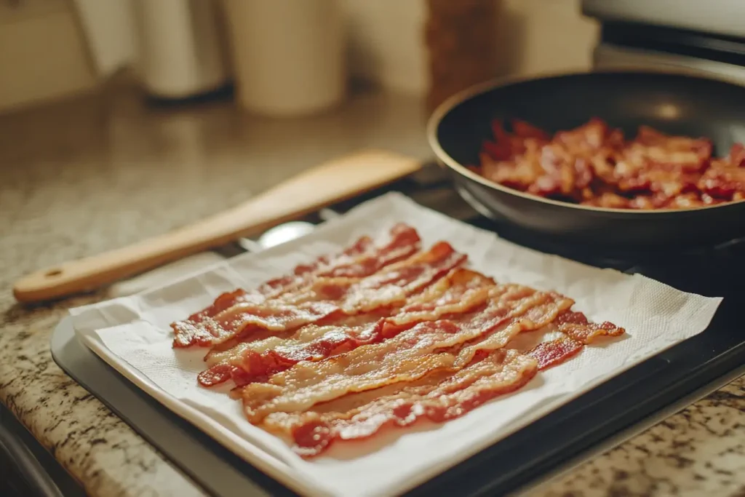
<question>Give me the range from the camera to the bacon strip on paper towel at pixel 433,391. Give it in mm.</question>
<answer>520 millimeters</answer>
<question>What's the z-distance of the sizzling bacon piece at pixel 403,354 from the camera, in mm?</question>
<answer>546 millimeters</answer>
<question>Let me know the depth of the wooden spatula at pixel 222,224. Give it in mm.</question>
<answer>693 millimeters</answer>
